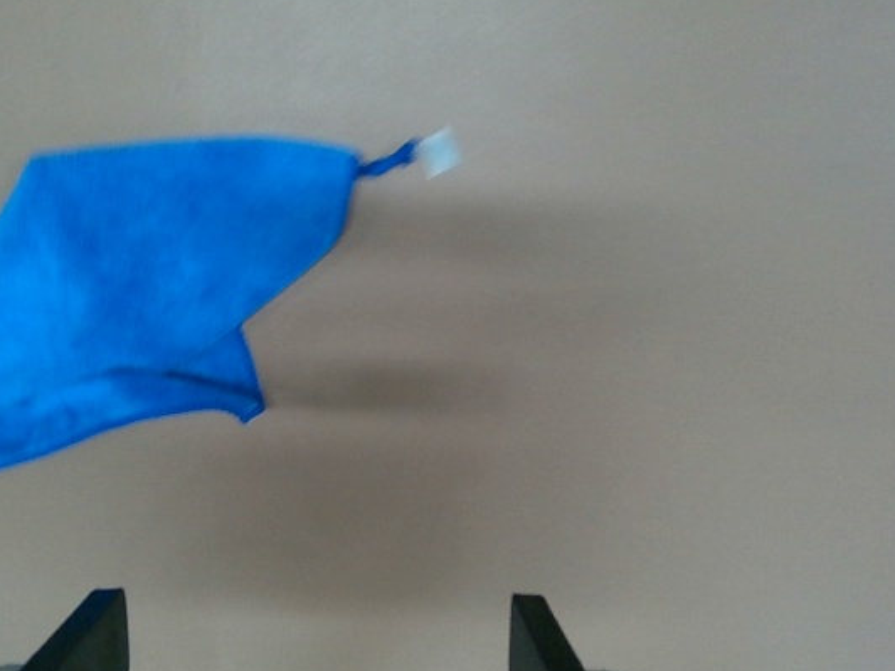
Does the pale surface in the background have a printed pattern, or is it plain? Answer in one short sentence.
The surface is plain, with only soft shadows on it.
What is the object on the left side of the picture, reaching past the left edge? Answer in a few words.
A blue cloth or towel
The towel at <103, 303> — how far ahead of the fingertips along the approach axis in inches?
~9.6 inches
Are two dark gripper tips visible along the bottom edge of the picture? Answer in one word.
Yes
